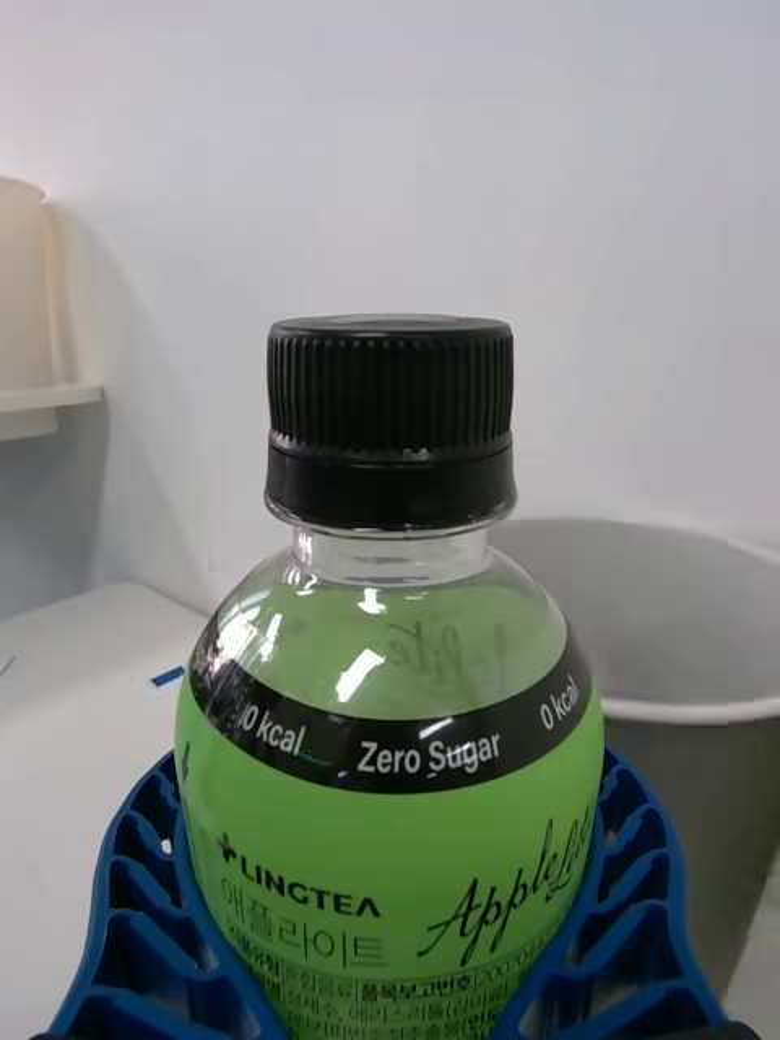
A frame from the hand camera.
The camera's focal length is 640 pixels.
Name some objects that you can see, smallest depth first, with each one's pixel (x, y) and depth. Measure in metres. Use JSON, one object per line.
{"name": "gray bin", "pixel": [680, 631], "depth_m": 0.360}
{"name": "small blue plastic piece", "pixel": [173, 675], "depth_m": 0.648}

